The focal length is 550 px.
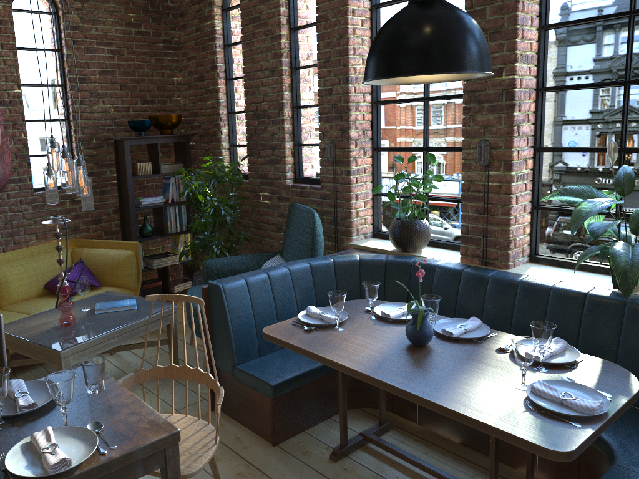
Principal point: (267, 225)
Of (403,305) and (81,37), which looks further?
(81,37)

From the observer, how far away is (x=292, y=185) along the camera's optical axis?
454cm

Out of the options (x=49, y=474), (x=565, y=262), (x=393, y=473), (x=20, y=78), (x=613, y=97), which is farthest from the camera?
(x=20, y=78)

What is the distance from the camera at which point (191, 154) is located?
18.7 feet

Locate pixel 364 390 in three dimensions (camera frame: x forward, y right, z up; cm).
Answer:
(330, 58, -99)

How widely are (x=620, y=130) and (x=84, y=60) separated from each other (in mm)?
4250

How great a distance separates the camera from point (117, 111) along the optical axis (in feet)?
17.3

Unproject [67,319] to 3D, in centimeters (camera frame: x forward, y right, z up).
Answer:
(349, -126, -59)

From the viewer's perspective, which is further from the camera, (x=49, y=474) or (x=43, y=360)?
(x=43, y=360)

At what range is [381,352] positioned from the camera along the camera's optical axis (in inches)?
98.7

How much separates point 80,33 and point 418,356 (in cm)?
417

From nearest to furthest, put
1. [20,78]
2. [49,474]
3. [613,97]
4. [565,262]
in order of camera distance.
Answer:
1. [49,474]
2. [613,97]
3. [565,262]
4. [20,78]

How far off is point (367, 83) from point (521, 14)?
121 centimetres

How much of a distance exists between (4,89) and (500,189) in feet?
13.0

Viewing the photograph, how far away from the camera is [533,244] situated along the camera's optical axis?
3.32 metres

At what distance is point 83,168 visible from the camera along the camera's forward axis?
3.48m

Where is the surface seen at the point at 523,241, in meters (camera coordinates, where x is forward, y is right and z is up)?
(3.26, 1.52, -0.10)

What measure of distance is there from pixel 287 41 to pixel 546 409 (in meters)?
3.40

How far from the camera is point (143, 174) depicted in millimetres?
5173

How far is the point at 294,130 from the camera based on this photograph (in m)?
4.58

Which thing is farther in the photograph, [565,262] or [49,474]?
[565,262]

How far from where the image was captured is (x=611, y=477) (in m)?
2.03

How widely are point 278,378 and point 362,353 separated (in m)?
0.63
